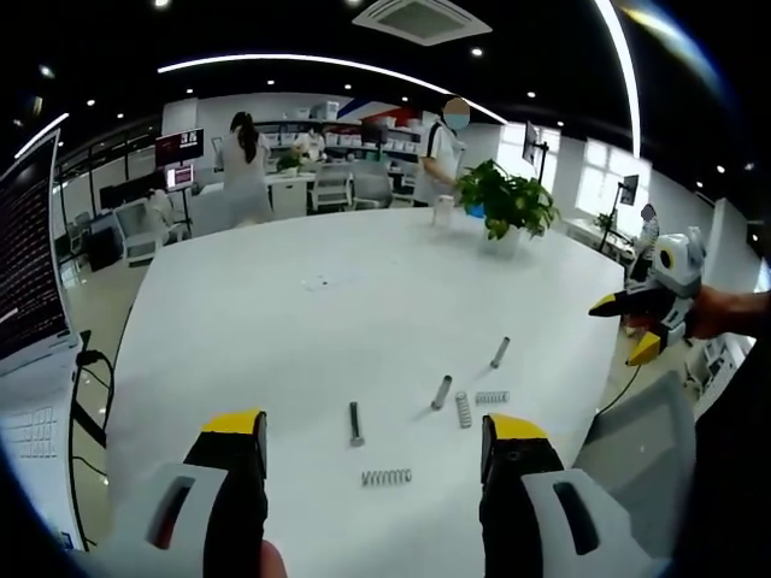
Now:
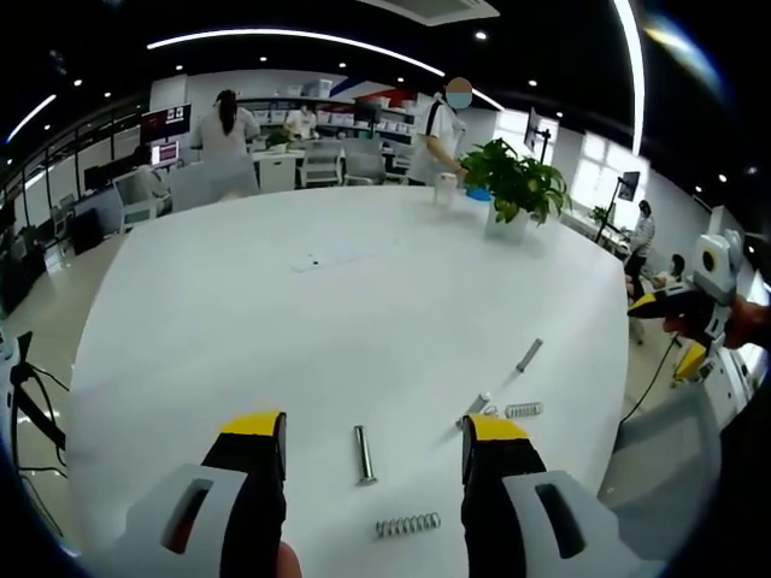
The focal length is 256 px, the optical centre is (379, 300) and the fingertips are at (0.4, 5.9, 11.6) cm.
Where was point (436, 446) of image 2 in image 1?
[414, 419]
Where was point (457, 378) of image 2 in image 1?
[437, 370]
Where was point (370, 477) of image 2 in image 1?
[359, 439]
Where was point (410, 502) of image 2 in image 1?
[390, 459]
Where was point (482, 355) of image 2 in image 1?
[460, 353]
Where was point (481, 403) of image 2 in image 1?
[446, 385]
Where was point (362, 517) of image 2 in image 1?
[351, 468]
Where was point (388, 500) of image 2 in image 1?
[373, 457]
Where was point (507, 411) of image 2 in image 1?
[477, 397]
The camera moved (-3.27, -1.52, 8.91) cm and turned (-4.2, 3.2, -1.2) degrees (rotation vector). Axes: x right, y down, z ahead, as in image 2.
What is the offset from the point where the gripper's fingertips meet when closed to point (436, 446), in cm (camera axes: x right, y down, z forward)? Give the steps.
In image 1: (414, 419)
Lens distortion: too large to triangulate
Estimated depth ~ 22.1 cm
Right of the camera ~ 5.7 cm
Down from the camera ~ 14.6 cm
From the fingertips = (right, down, depth) - fingertips = (5.7, 14.6, 22.1) - (0.4, 5.9, 11.6) = (5.3, 8.7, 10.5) cm
Between the fingers? no
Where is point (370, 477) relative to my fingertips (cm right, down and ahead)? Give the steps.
In image 1: (359, 439)
Lens distortion: too large to triangulate
Estimated depth ~ 18.4 cm
Right of the camera ~ -0.8 cm
Down from the camera ~ 15.5 cm
From the fingertips = (right, down, depth) - fingertips = (-0.8, 15.5, 18.4) - (0.4, 5.9, 11.6) = (-1.2, 9.6, 6.8) cm
Between the fingers? no
